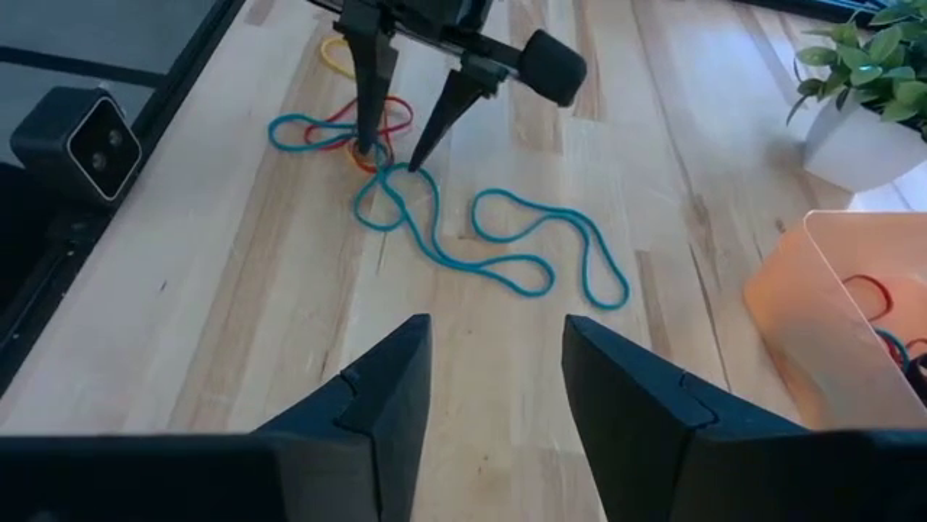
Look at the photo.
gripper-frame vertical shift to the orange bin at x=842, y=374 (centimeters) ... down by 8.6
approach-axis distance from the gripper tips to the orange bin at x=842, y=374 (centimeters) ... 11.0
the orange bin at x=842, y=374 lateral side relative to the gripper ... right
